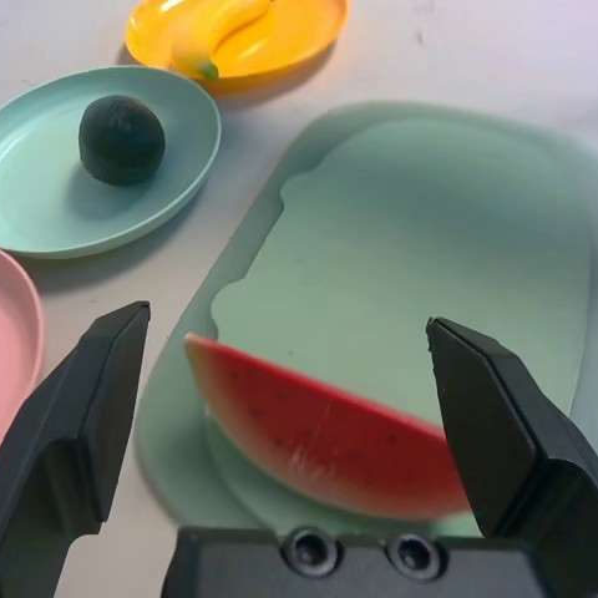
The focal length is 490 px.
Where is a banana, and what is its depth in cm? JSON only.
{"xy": [213, 19], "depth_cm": 44.4}
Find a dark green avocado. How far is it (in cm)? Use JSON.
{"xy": [121, 136], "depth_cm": 30.4}
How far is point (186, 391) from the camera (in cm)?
23.9
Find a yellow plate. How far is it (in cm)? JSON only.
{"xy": [295, 30], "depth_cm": 42.6}
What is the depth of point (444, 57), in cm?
38.1
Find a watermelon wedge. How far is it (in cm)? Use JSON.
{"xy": [363, 457], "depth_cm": 17.0}
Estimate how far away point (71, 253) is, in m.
0.280
